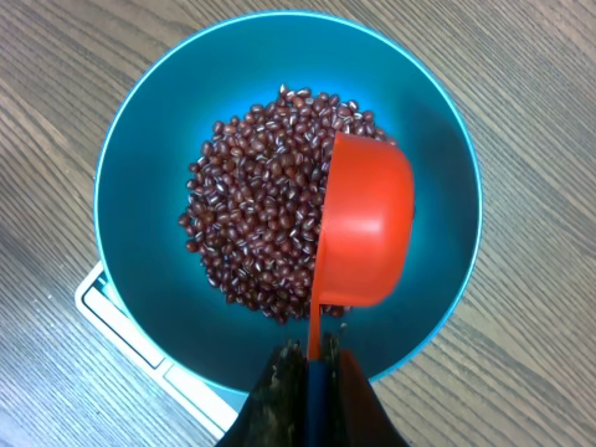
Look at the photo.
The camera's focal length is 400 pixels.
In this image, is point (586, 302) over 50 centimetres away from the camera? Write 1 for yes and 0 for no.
0
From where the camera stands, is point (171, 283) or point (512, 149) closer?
point (171, 283)
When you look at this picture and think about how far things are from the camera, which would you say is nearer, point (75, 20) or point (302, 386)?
point (302, 386)
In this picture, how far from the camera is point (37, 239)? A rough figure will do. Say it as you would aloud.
twenty-nine centimetres
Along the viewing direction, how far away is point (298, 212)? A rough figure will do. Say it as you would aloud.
twenty-one centimetres
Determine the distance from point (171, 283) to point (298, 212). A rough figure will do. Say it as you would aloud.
seven centimetres
